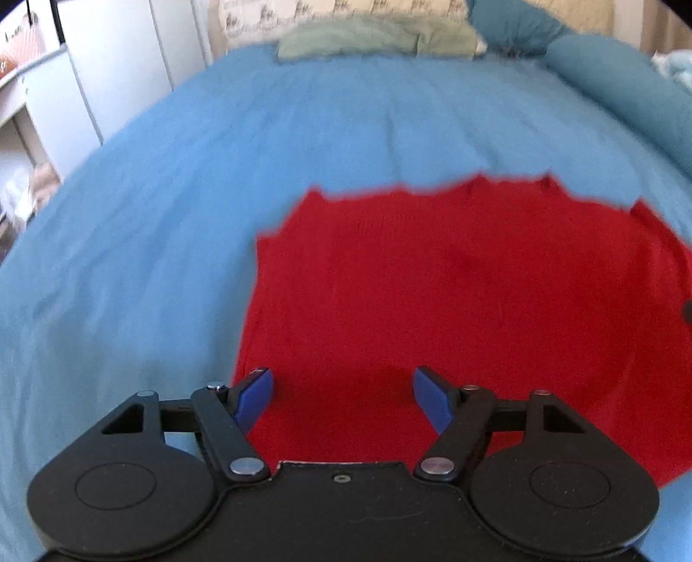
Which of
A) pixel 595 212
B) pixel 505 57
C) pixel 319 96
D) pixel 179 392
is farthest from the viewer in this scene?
pixel 505 57

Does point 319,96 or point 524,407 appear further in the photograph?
point 319,96

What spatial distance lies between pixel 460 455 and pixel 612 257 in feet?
0.84

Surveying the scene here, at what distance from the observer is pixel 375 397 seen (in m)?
0.16

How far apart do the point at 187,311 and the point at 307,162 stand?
0.20 metres

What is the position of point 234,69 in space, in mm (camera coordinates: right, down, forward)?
(-321, -678, 720)

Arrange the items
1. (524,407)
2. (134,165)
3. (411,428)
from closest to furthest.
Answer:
1. (524,407)
2. (411,428)
3. (134,165)

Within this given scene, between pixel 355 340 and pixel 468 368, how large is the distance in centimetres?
6.4

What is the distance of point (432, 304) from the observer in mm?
191

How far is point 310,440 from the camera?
150 millimetres

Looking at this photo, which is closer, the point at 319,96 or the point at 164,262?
the point at 164,262

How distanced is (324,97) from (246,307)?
1.424 feet

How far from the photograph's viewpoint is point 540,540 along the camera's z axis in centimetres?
3.6

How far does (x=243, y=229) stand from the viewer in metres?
0.26

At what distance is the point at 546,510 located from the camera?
4.2 cm

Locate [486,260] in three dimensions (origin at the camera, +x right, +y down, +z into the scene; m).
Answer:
(0.099, -0.029, 0.209)

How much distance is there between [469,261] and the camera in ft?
0.69

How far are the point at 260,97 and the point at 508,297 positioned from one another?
0.56 meters

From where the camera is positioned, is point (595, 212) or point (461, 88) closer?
point (595, 212)

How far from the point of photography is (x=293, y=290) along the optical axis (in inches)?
7.96

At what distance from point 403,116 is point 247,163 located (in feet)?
0.75

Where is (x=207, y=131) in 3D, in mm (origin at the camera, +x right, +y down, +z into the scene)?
(-213, -264, 416)

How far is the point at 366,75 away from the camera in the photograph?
1.837 ft
